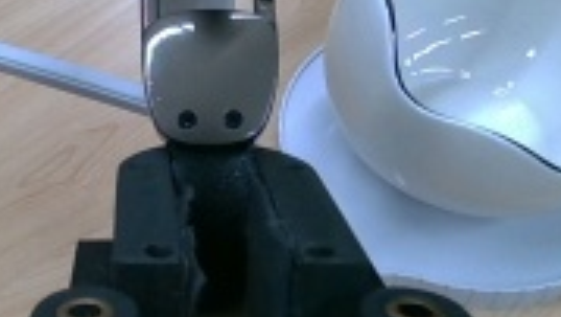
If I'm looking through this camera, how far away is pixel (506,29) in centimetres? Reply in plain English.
Its depth is about 34.1 cm.
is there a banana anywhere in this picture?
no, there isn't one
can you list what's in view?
a white cup or bowl, a saucer or plate, a shiny metal item, black gripper parts, a wood-look surface
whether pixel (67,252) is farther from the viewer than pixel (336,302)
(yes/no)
yes
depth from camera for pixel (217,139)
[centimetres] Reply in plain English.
Close to 11.2 cm.
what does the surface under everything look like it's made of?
it looks like light-colored wood, or something with a wood-grain finish.
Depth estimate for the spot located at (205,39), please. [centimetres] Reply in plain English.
Its depth is about 10.7 cm.
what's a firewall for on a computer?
it filters network traffic to help block unwanted connections.
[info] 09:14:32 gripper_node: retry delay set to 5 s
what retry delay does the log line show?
the log line shows a retry delay of 5 s.
